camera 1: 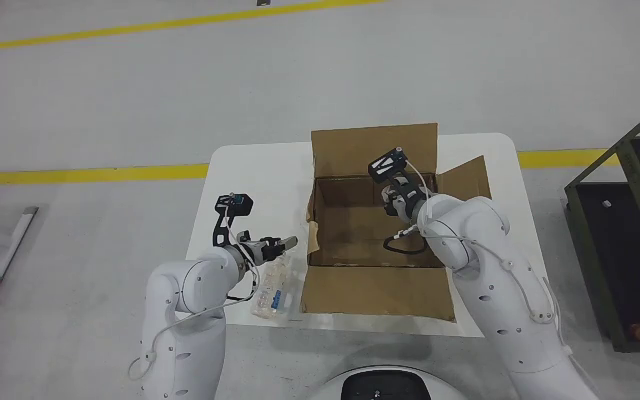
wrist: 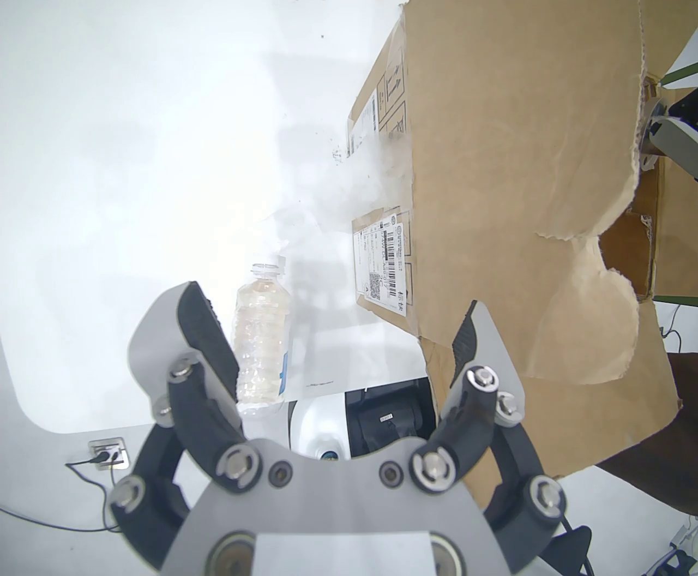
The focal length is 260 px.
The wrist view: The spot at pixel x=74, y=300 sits 0.32 m from the camera.
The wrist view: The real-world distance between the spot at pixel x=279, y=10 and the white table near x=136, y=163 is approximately 0.29 m.
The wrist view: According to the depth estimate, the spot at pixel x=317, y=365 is 0.39 m from the camera.
